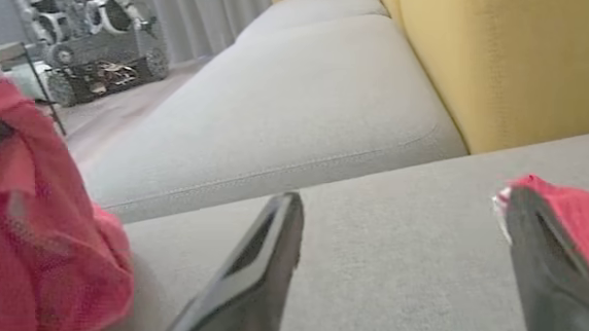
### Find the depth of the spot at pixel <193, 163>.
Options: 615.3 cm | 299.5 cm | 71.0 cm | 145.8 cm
71.0 cm

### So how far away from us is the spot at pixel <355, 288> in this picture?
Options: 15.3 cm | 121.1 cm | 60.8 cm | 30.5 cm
30.5 cm

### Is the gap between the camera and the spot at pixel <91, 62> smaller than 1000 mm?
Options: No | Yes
No

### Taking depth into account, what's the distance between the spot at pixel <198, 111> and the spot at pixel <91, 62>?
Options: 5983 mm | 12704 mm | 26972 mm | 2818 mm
2818 mm

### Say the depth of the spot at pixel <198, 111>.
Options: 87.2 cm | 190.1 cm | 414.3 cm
87.2 cm

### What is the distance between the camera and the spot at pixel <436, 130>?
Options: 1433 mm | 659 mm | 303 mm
659 mm

